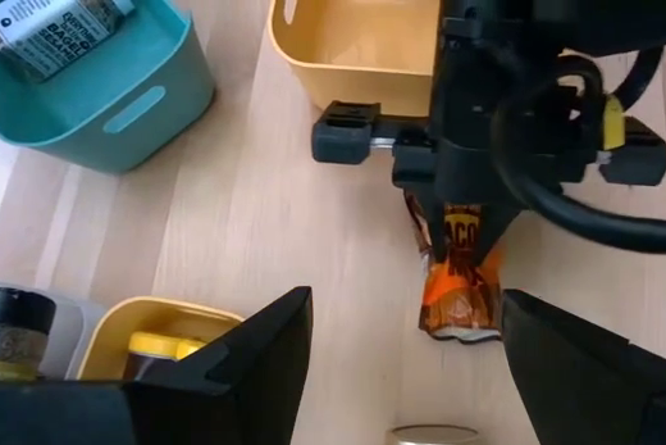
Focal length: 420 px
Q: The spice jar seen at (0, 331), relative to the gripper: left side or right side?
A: left
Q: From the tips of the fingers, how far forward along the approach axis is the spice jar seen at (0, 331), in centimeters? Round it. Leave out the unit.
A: 10
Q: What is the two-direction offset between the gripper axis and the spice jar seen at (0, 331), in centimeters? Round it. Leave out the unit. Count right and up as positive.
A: [-21, -7]
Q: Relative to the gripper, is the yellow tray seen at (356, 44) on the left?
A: yes
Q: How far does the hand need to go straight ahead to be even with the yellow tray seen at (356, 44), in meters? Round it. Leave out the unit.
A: 0.29
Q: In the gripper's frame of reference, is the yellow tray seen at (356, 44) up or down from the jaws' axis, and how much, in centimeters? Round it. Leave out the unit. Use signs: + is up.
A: 9
